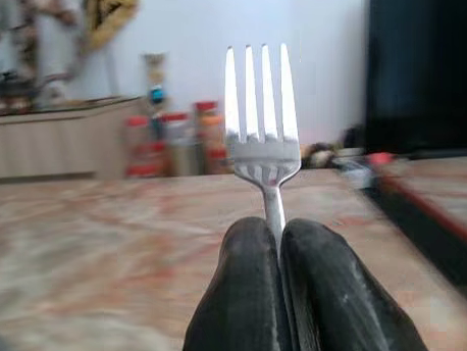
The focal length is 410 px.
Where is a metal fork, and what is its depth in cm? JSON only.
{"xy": [265, 162], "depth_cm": 12.3}
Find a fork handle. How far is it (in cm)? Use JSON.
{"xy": [273, 209], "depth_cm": 11.2}
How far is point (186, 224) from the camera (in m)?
0.662
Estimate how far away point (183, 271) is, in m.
0.503
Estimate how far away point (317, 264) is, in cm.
7.3
